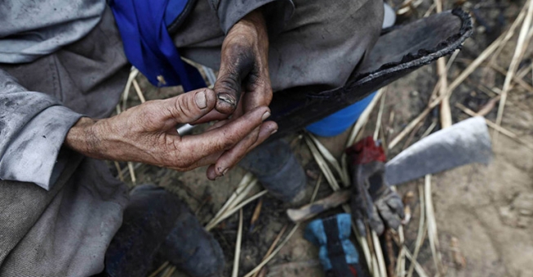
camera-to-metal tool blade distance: 918 millimetres
